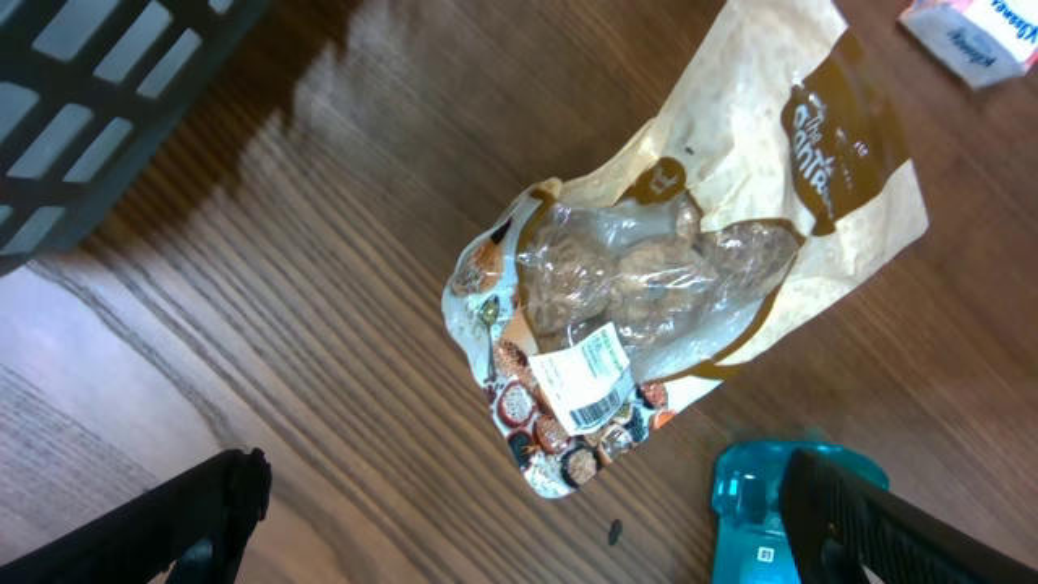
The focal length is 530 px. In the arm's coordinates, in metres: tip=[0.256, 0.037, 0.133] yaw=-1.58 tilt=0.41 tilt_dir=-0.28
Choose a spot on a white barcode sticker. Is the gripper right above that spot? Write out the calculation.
White barcode sticker: at (581, 372)
Spot straight below the gripper: (485, 359)
Gap right in the image ≈ 0.040 m
Gap up in the image ≈ -0.006 m
Image right, in the arm's axes = (cos(yaw), sin(yaw)) = (cos(-1.58), sin(-1.58)) = (-0.009, -1.000)
Image up, in the arm's axes = (-sin(yaw), cos(yaw)) = (1.000, -0.009)
Move = gap right × image right + gap up × image up = 0.040 × (-0.009, -1.000) + (-0.006) × (1.000, -0.009) = (-0.006, -0.040) m
New position = tip + move = (0.256, 0.037) + (-0.006, -0.040) = (0.250, -0.003) m
Length of the move = √((-0.006)² + (-0.040)²) = 0.040 m
Lined up (within 0.02 m)? 0.040 ≥ 0.02, so no
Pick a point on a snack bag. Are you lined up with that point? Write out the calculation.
Snack bag: at (651, 266)
Spot straight below the gripper: (485, 359)
Gap right in the image ≈ 0.065 m
Gap up in the image ≈ 0.038 m
Image right, in the arm's axes = (cos(yaw), sin(yaw)) = (cos(-1.58), sin(-1.58)) = (-0.009, -1.000)
Image up, in the arm's axes = (-sin(yaw), cos(yaw)) = (1.000, -0.009)
Move = gap right × image right + gap up × image up = 0.065 × (-0.009, -1.000) + 0.038 × (1.000, -0.009) = (0.037, -0.065) m
New position = tip + move = (0.256, 0.037) + (0.037, -0.065) = (0.293, -0.028) m
Length of the move = √(0.037² + (-0.065)²) = 0.075 m
Lined up (within 0.02 m)? 0.075 ≥ 0.02, so no
